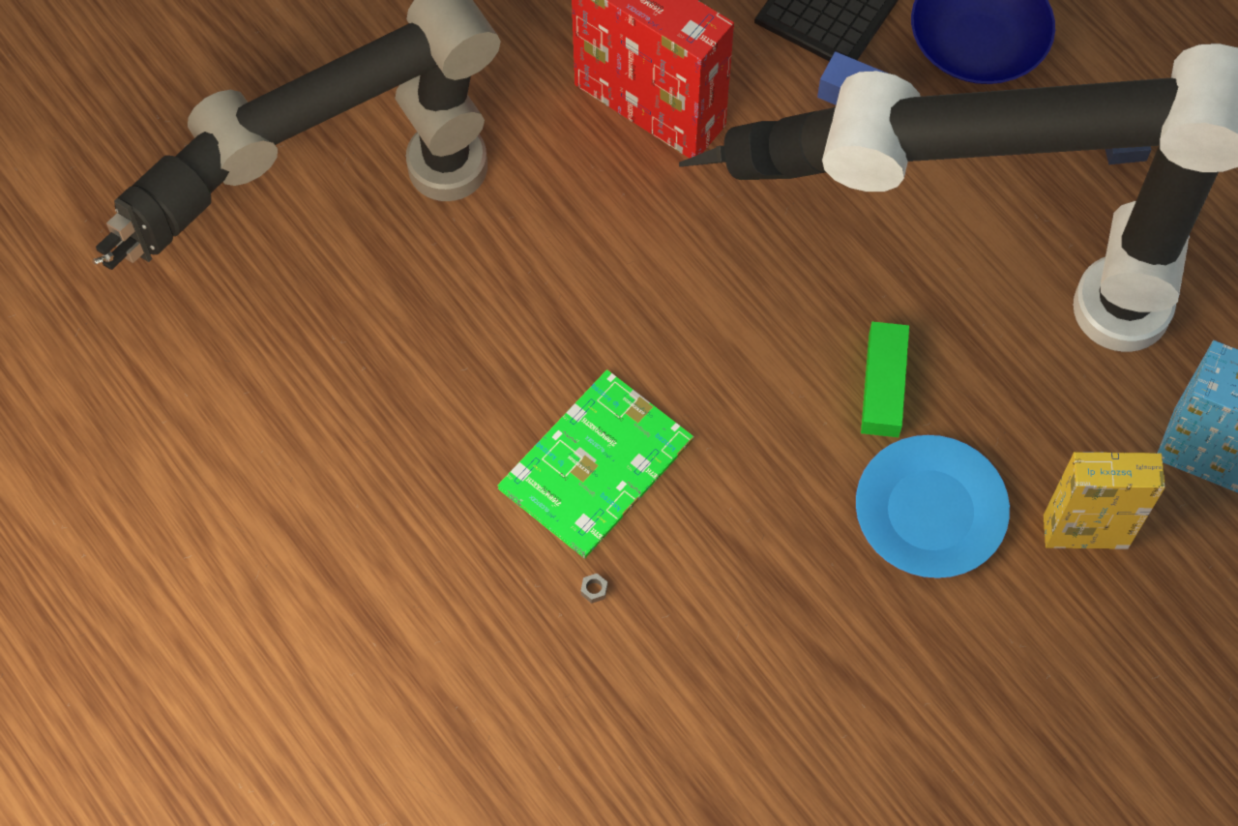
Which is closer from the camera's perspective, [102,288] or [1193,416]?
[1193,416]

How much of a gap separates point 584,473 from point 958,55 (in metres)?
0.693

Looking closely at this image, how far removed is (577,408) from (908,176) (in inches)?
18.97

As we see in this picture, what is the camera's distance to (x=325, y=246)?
2.445 m

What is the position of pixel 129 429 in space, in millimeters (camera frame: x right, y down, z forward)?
(-535, 18, 2352)

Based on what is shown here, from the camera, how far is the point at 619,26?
2.354 metres

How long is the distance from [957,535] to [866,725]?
0.234 m

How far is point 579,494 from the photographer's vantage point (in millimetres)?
2309

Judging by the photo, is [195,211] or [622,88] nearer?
[195,211]

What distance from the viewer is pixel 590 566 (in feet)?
7.500

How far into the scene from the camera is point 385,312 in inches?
94.88

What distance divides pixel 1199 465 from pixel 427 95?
0.918 m

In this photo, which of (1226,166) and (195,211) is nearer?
(1226,166)

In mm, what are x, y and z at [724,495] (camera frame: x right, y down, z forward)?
(114, 89, 2319)

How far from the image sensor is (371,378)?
7.798 ft

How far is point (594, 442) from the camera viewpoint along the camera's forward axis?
2.334 metres

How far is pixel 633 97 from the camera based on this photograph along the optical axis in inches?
96.94
